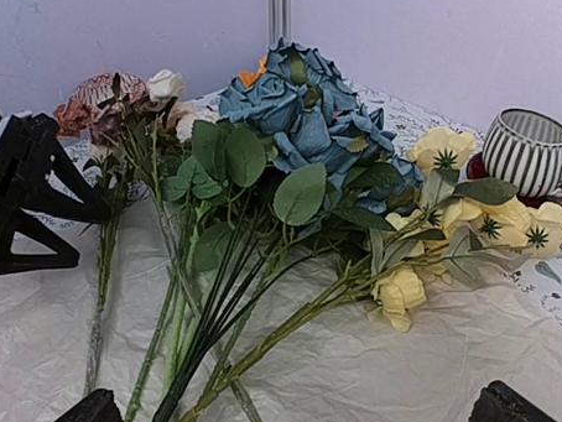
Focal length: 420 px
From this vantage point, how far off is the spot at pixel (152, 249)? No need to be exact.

37 centimeters from the camera.

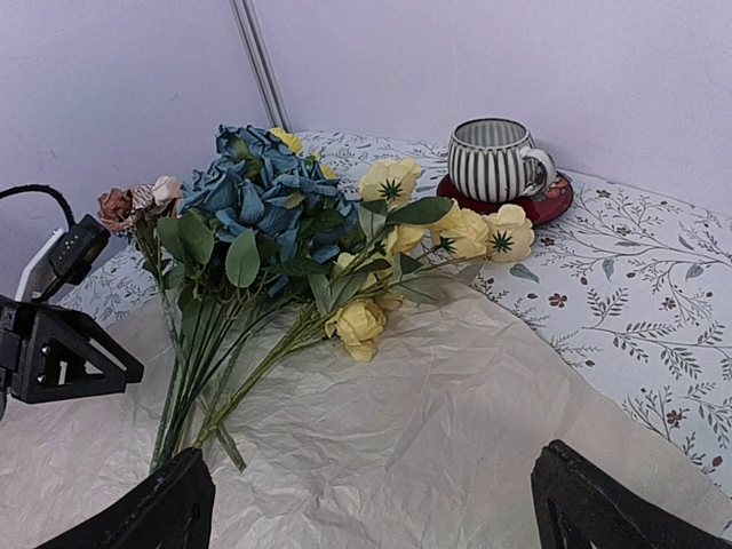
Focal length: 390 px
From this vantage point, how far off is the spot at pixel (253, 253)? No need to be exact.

29 centimeters from the camera.

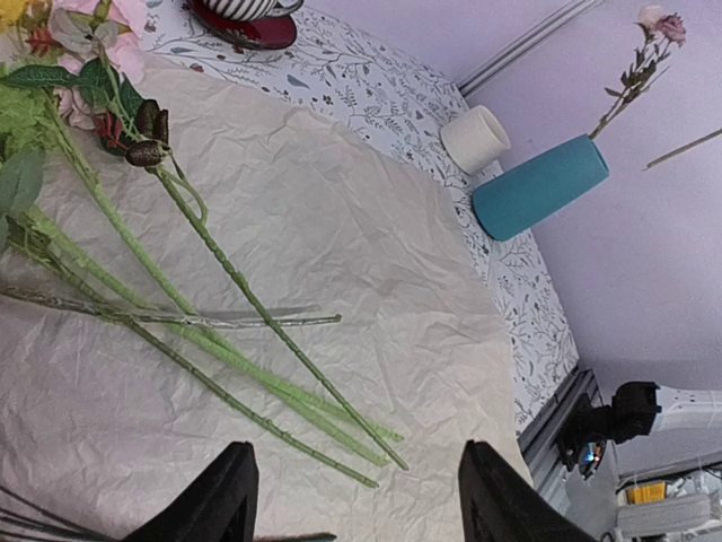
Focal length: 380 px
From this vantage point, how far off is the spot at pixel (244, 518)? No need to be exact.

8 centimeters from the camera.

